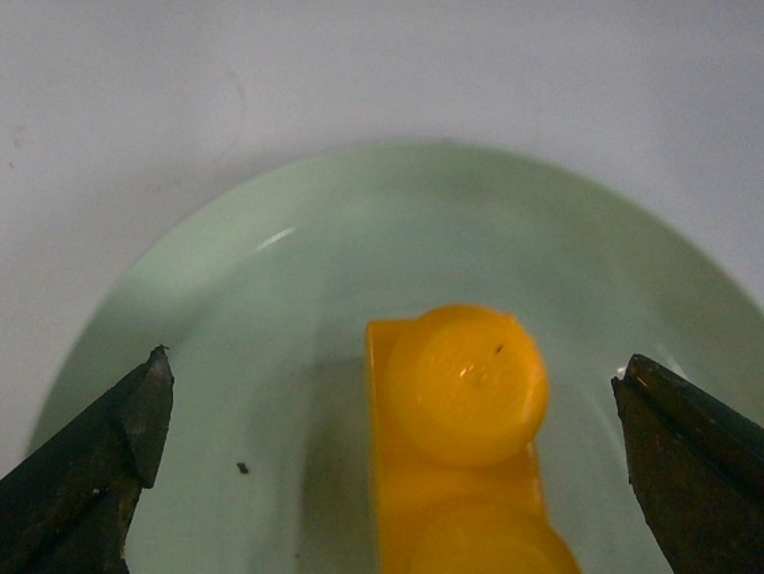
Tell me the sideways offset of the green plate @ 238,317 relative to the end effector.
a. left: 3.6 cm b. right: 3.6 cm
a. left: 3.6 cm
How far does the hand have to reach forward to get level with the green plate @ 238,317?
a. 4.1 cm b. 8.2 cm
a. 4.1 cm
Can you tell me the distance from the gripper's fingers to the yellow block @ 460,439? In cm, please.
1.8 cm
